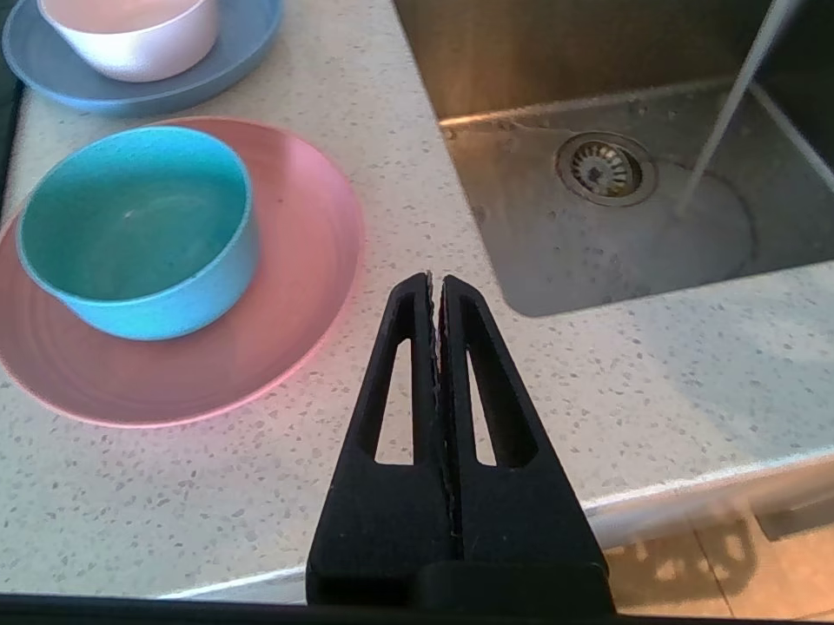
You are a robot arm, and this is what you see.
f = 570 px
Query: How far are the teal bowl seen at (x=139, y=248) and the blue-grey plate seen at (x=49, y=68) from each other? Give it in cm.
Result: 17.8 centimeters
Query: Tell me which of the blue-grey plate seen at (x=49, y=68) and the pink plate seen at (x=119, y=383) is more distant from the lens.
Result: the blue-grey plate
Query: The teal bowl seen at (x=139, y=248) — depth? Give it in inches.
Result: 12.8 inches
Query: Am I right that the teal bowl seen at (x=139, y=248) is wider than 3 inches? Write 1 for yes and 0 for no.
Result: 1
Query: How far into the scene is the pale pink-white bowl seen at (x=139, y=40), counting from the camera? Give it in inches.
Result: 14.5 inches
